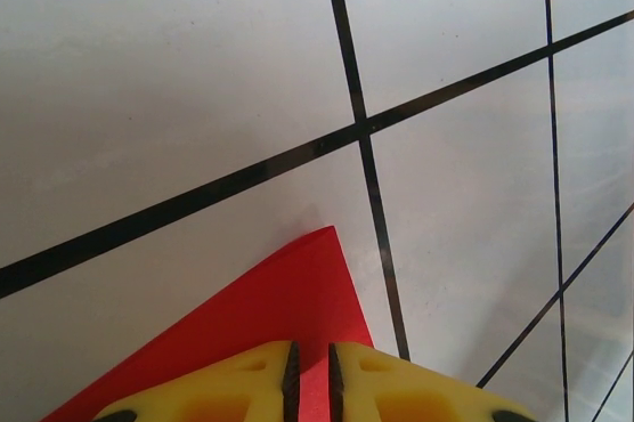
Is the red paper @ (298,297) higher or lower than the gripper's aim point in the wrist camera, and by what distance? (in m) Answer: up 0.012
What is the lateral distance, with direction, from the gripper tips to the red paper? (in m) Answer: left 0.003
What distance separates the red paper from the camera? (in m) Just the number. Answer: 0.094
